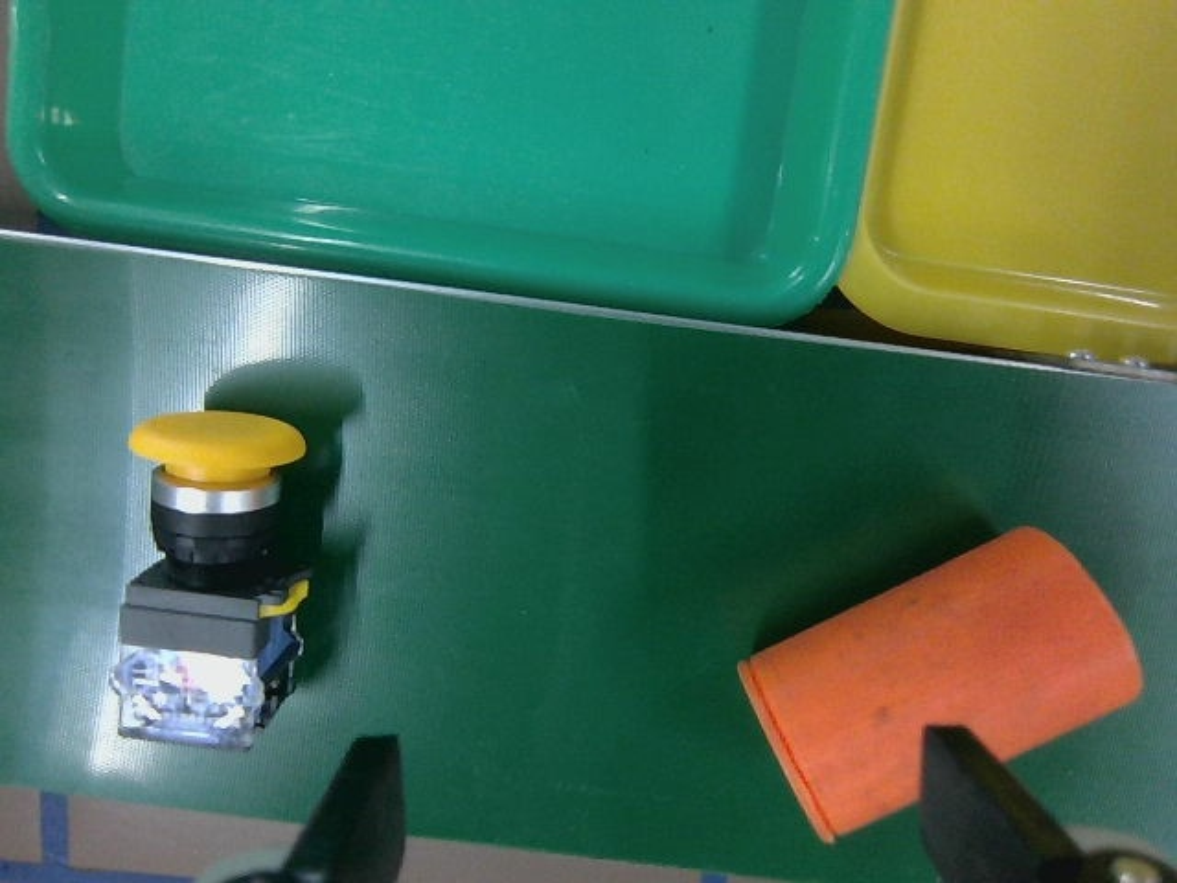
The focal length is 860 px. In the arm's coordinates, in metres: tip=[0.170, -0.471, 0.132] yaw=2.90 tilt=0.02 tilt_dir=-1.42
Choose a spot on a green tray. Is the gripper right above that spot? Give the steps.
Green tray: pixel (659, 157)
Going straight down, the gripper lands at: (639, 635)
Offset right in the picture ≈ 0.012 m
Offset up in the picture ≈ 0.135 m
Picture right, in the arm's axes = (cos(yaw), sin(yaw)) = (cos(2.90), sin(2.90)) = (-0.971, 0.239)
Picture up, in the arm's axes = (-sin(yaw), cos(yaw)) = (-0.239, -0.971)
Move = offset right × picture right + offset up × picture up = 0.012 × (-0.971, 0.239) + 0.135 × (-0.239, -0.971) = (-0.044, -0.128) m
Goal = tip + move = (0.170, -0.471) + (-0.044, -0.128) = (0.126, -0.599) m
Length of the move = √((-0.044)² + (-0.128)²) = 0.135 m
Lined up (within 0.02 m)? 0.135 ≥ 0.02, so no
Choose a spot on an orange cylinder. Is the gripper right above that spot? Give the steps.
Orange cylinder: pixel (1003, 642)
Going straight down, the gripper lands at: (639, 635)
Offset right in the picture ≈ 0.081 m
Offset up in the picture ≈ 0.007 m
Picture right, in the arm's axes = (cos(yaw), sin(yaw)) = (cos(2.90), sin(2.90)) = (-0.971, 0.239)
Picture up, in the arm's axes = (-sin(yaw), cos(yaw)) = (-0.239, -0.971)
Move = offset right × picture right + offset up × picture up = 0.081 × (-0.971, 0.239) + 0.007 × (-0.239, -0.971) = (-0.080, 0.013) m
Goal = tip + move = (0.170, -0.471) + (-0.080, 0.013) = (0.090, -0.458) m
Length of the move = √((-0.080)² + 0.013²) = 0.081 m
Lined up (within 0.02 m)? 0.081 ≥ 0.02, so no
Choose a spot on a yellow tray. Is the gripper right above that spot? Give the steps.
Yellow tray: pixel (1019, 212)
Going straight down, the gripper lands at: (639, 635)
Offset right in the picture ≈ 0.127 m
Offset up in the picture ≈ 0.116 m
Picture right, in the arm's axes = (cos(yaw), sin(yaw)) = (cos(2.90), sin(2.90)) = (-0.971, 0.239)
Picture up, in the arm's axes = (-sin(yaw), cos(yaw)) = (-0.239, -0.971)
Move = offset right × picture right + offset up × picture up = 0.127 × (-0.971, 0.239) + 0.116 × (-0.239, -0.971) = (-0.151, -0.082) m
Goal = tip + move = (0.170, -0.471) + (-0.151, -0.082) = (0.019, -0.553) m
Length of the move = √((-0.151)² + (-0.082)²) = 0.172 m
Lined up (within 0.02 m)? 0.172 ≥ 0.02, so no
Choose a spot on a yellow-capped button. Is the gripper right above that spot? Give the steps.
Yellow-capped button: pixel (203, 446)
Going straight down, the gripper lands at: (639, 635)
Offset right in the picture ≈ -0.100 m
Offset up in the picture ≈ 0.055 m
Picture right, in the arm's axes = (cos(yaw), sin(yaw)) = (cos(2.90), sin(2.90)) = (-0.971, 0.239)
Picture up, in the arm's axes = (-sin(yaw), cos(yaw)) = (-0.239, -0.971)
Move = offset right × picture right + offset up × picture up = -0.100 × (-0.971, 0.239) + 0.055 × (-0.239, -0.971) = (0.084, -0.077) m
Goal = tip + move = (0.170, -0.471) + (0.084, -0.077) = (0.254, -0.548) m
Length of the move = √(0.084² + (-0.077)²) = 0.114 m
Lined up (within 0.02 m)? 0.114 ≥ 0.02, so no
